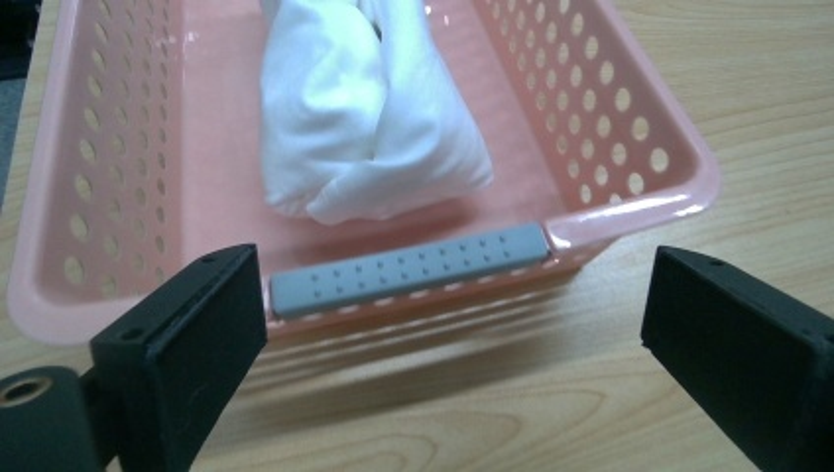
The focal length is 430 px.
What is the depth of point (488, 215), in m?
0.22
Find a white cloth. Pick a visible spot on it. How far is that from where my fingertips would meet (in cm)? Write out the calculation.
Where the fingertips would meet: pixel (453, 264), depth ~ 11.4 cm
White cloth: pixel (374, 152), depth ~ 16.3 cm
Forward = object depth - fingertip depth = 16.3 - 11.4 = 4.9 cm
Right of the fingertips ~ -2.6 cm
Down from the fingertips ~ -4.0 cm
Total distance = sqrt(forward**2 + right**2 + down**2) = sqrt(4.9**2 + (-2.6)**2 + (-4.0)**2) = 6.8 cm
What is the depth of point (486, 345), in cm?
19.4
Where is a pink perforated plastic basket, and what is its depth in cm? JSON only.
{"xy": [146, 191], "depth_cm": 18.2}
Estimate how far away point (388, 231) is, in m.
0.22
